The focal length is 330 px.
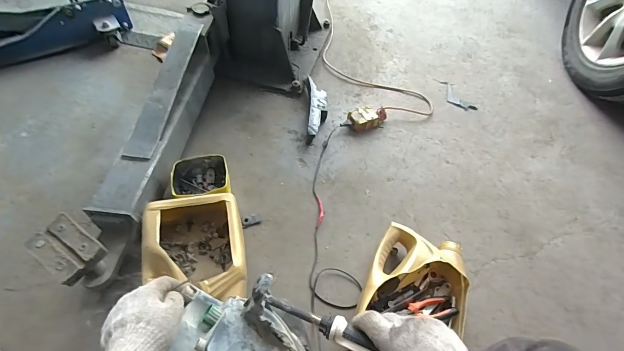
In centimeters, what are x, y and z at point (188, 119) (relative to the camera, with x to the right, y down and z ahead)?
(-35.6, -16.2, 94.3)

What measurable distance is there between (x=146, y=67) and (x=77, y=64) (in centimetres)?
23.6

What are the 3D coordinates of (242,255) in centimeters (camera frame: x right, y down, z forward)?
(-14.9, 17.2, 69.9)

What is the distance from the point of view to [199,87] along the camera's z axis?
0.993m

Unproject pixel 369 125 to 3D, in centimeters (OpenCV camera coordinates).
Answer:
(18.6, -16.0, 105.1)

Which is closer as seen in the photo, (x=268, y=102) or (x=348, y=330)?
(x=348, y=330)

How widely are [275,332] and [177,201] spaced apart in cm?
40.9

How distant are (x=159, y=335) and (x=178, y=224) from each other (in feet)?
1.404

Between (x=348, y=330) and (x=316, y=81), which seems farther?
(x=316, y=81)

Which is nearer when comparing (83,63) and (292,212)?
(292,212)

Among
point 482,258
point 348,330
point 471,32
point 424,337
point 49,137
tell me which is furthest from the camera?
point 471,32

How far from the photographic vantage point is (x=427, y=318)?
0.353m

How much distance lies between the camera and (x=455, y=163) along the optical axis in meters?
1.002

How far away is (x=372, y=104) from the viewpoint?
1157 mm

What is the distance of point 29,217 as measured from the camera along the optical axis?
0.807 meters

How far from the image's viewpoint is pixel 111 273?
27.62 inches

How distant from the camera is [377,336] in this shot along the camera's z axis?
1.139 feet

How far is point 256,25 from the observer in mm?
1091

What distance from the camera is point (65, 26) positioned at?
1.145 m

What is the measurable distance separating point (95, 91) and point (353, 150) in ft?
2.921

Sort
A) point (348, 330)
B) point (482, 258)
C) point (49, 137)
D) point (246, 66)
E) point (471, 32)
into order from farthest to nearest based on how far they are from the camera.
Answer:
point (471, 32) > point (246, 66) > point (49, 137) > point (482, 258) > point (348, 330)

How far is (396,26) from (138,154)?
1.246 m

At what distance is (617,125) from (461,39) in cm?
66.5
